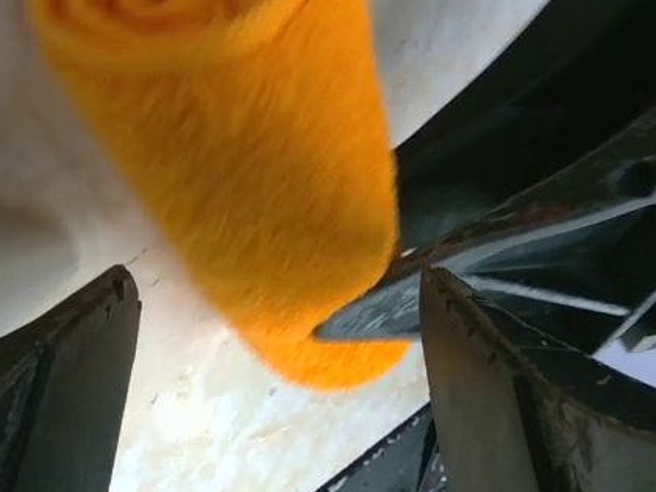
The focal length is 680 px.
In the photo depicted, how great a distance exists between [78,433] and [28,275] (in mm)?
50

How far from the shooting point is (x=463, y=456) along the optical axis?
11.9cm

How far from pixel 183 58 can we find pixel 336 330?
0.082 m

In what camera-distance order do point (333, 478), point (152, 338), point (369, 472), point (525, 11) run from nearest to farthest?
1. point (152, 338)
2. point (525, 11)
3. point (333, 478)
4. point (369, 472)

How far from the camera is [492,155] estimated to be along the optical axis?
0.175m

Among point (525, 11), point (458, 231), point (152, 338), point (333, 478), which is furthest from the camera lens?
point (333, 478)

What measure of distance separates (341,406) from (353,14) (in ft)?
0.801

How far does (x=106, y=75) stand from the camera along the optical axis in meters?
0.108

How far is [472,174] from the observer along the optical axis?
177 millimetres

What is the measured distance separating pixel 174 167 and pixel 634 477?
86 millimetres

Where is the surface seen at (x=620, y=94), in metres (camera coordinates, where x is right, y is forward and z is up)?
(0.072, 0.169, 0.038)

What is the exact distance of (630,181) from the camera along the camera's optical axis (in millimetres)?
151

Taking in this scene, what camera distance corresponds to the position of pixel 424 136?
175 mm

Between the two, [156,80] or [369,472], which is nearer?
[156,80]

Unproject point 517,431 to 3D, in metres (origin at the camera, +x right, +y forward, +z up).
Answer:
(0.025, 0.094, -0.025)

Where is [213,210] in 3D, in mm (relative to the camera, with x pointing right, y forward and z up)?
(-22, 127, 7)

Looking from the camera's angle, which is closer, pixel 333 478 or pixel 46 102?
pixel 46 102

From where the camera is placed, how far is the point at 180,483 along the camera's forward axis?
0.233m

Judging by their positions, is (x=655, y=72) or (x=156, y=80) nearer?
(x=156, y=80)

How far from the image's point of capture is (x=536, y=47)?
0.168m

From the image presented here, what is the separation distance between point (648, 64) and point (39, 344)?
0.149 m

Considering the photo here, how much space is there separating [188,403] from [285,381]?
0.059m

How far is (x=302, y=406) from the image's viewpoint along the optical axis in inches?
11.49
